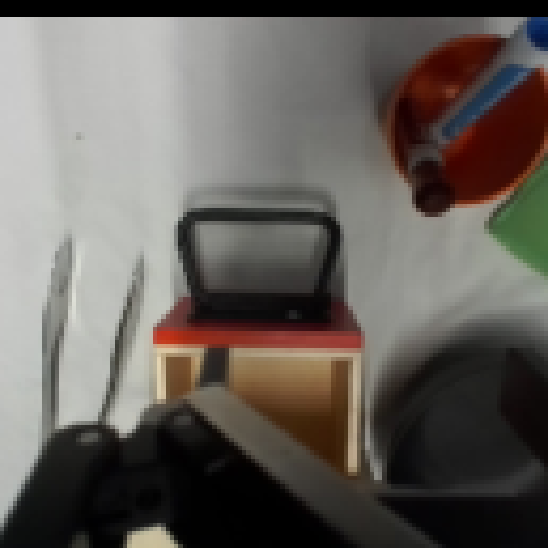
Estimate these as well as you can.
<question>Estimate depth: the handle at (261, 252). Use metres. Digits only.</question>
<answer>0.366</answer>
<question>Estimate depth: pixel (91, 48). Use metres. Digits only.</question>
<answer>0.333</answer>
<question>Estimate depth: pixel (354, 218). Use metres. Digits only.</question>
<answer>0.358</answer>
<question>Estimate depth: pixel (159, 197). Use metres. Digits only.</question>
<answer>0.357</answer>
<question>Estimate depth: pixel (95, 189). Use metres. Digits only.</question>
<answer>0.357</answer>
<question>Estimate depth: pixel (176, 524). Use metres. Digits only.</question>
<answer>0.106</answer>
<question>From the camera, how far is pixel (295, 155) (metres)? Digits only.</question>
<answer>0.348</answer>
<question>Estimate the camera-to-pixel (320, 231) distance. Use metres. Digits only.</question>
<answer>0.361</answer>
